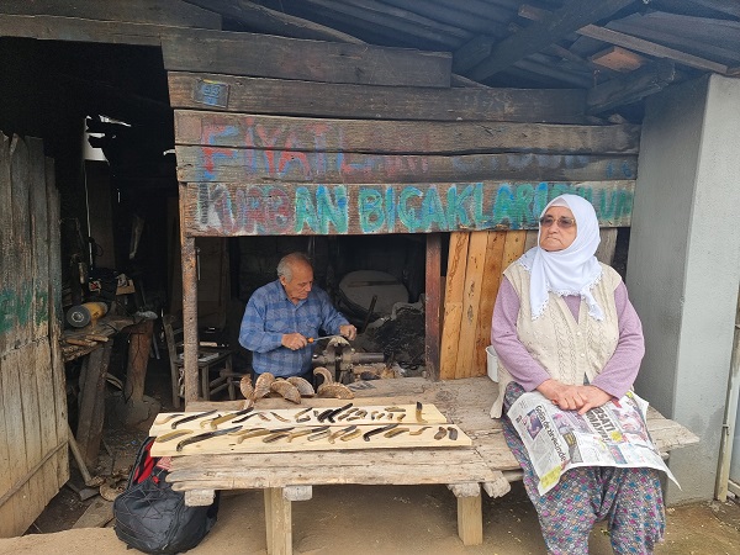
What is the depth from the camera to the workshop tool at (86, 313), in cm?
288.0
